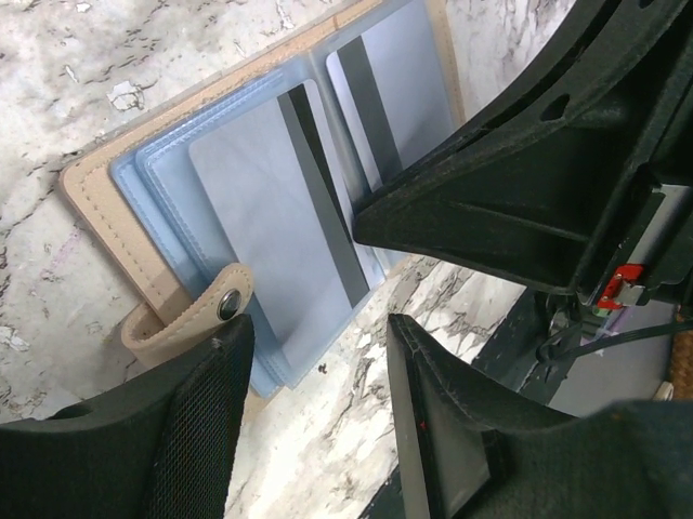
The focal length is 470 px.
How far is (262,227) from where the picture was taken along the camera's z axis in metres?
0.15

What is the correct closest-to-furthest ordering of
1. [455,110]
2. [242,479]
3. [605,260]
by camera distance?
[605,260] → [242,479] → [455,110]

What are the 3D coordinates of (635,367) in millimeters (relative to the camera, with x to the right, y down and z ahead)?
(353, 132, 571)

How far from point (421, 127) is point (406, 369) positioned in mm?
123

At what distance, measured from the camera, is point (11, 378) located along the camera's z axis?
116 millimetres

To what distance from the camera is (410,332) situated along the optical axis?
0.12 metres

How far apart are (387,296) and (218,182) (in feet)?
0.34

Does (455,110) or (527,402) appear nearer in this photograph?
(527,402)

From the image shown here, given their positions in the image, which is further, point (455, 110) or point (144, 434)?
point (455, 110)

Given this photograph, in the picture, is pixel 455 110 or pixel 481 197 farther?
pixel 455 110

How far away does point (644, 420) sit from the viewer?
3.3 cm

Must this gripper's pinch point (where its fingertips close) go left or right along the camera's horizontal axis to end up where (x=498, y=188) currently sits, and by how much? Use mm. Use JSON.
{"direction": "right", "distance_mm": 59}

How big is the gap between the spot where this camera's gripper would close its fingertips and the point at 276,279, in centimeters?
2.1

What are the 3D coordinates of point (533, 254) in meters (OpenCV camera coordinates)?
(0.068, -0.002, 0.172)

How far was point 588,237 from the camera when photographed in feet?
0.50

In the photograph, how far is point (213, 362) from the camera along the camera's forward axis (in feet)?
0.33

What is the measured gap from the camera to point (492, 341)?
29.7cm

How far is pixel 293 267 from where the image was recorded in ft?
0.53

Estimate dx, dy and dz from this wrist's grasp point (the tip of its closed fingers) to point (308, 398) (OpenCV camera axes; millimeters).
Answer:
(-7, 37, 43)

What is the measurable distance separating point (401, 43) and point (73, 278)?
0.463 feet

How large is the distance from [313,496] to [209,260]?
12.9cm

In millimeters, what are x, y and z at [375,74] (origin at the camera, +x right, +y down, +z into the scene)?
(11, -68, 173)

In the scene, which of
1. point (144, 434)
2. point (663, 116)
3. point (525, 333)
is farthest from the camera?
point (525, 333)

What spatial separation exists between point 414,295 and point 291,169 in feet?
0.34

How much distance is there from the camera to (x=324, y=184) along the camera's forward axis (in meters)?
0.16

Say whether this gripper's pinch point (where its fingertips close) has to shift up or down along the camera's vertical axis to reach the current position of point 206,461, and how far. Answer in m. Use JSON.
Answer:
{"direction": "down", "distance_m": 0.020}

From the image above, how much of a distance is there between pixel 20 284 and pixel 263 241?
6.6 cm
